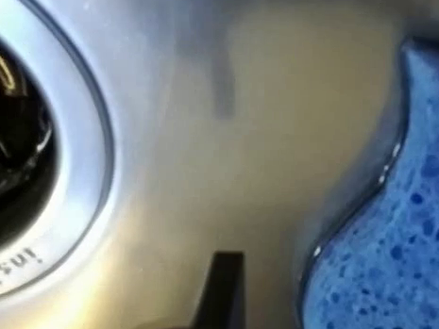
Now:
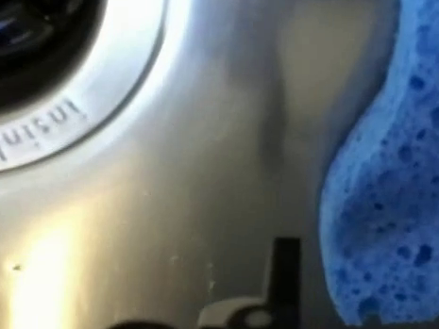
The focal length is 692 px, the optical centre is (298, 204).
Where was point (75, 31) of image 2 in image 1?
[33, 187]
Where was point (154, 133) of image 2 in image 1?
[100, 272]
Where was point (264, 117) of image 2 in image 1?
[194, 257]
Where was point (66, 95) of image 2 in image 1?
[24, 243]
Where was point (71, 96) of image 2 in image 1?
[28, 244]
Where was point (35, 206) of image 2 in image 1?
out of view
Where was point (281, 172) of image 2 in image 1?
hidden
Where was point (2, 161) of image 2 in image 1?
out of view
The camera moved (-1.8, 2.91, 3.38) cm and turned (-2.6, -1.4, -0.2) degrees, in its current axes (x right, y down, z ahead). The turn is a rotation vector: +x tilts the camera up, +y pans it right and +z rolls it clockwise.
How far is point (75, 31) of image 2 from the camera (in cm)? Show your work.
Match in image 1: (33, 187)
Lens distortion: small
Without the rotation = (33, 187) rotated by (2.6, 1.4, 0.2) degrees = (52, 155)
Disparity in y = 155 - 31 = 124 px
Pixels from centre = 155 - 204 = -49 px
Depth = (focal length * move down - pixels from centre * move ahead) / disparity = (692 * 2.91 - (-49) * 3.38) / 124 = (2013.72 - (-165.62)) / 124 = 2179.34 / 124 = 17.6 cm
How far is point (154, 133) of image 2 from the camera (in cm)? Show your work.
Match in image 1: (100, 272)
Lens distortion: small
Without the rotation = (100, 272) rotated by (2.6, 1.4, 0.2) degrees = (119, 239)
Disparity in y = 239 - 133 = 106 px
Pixels from centre = 239 - 204 = 35 px
Depth = (focal length * move down - pixels from centre * move ahead) / disparity = (692 * 2.91 - 35 * 3.38) / 106 = (2013.72 - 118.3) / 106 = 1895.42 / 106 = 17.9 cm
